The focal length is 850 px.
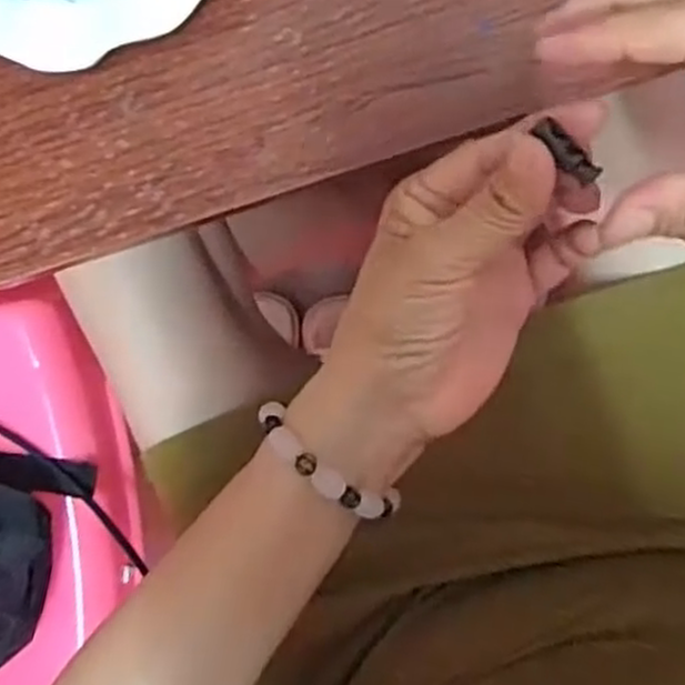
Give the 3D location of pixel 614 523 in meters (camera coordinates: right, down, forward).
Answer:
(0.137, 0.091, 0.451)

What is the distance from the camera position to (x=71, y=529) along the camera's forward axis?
58.7cm

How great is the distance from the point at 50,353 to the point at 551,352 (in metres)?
0.346

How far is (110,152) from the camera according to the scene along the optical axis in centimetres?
36.4

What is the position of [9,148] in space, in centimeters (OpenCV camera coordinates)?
(-15.1, -8.8, 36.6)

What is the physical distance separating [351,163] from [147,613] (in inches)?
7.83

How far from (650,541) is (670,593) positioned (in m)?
0.051

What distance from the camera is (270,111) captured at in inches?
14.05

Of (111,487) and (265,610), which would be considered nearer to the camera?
(265,610)

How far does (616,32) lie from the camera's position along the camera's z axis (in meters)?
0.243

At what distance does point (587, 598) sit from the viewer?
0.408m

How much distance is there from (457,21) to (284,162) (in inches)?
3.71

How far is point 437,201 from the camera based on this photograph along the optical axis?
305 mm

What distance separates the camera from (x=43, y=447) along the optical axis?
0.583 meters

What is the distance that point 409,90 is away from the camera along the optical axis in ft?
1.154

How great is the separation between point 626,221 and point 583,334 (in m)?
0.186

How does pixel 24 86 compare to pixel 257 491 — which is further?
pixel 24 86

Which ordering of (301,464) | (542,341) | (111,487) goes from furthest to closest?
(111,487)
(542,341)
(301,464)

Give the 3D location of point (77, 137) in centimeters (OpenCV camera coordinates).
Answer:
(-11.9, -9.2, 36.4)

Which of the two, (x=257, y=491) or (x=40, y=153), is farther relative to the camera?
(x=40, y=153)

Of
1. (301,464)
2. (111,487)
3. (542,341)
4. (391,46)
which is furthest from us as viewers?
(111,487)

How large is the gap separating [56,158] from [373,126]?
14.1cm

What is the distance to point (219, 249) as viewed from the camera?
539mm
